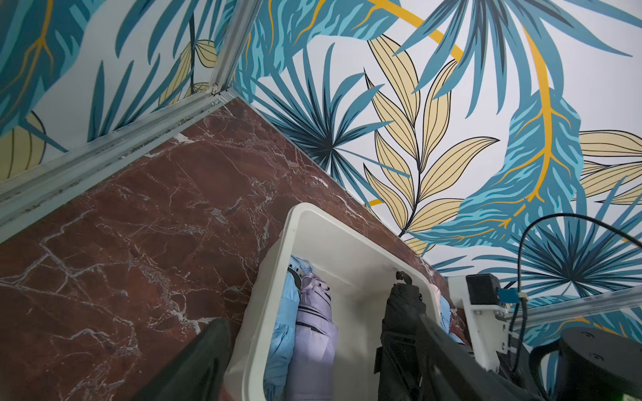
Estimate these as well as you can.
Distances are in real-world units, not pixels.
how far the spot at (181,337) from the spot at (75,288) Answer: Approx. 12.0 cm
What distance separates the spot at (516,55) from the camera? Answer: Approx. 42.3 cm
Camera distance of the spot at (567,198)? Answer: Approx. 55.0 cm
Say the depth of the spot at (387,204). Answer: Approx. 68.3 cm
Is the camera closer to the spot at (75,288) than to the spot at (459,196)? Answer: Yes
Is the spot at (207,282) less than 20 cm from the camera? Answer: No
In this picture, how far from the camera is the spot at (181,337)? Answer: Approx. 27.2 cm
